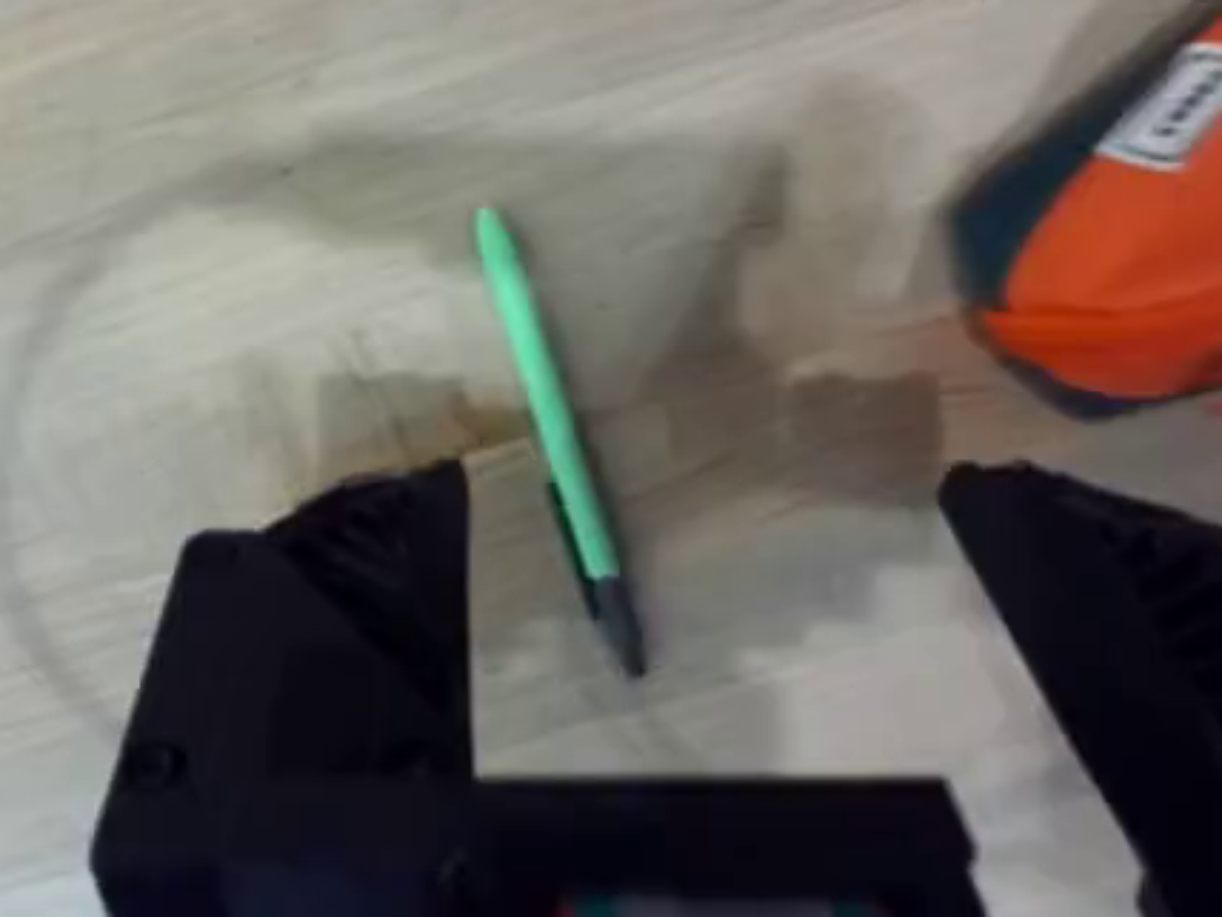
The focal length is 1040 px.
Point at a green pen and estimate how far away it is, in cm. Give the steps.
Location: (586, 529)
Endpoints: (485, 208), (634, 676)
Span in the image = sqrt((634 - 485)^2 + (676 - 208)^2) = 491 px
True span: about 14.7 cm
Distance from the camera = focal length * true span / span in the image = 1040 * 14.7 / 491 = 31.1 cm
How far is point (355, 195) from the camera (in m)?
0.304
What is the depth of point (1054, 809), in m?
0.329
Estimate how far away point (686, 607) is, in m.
0.318
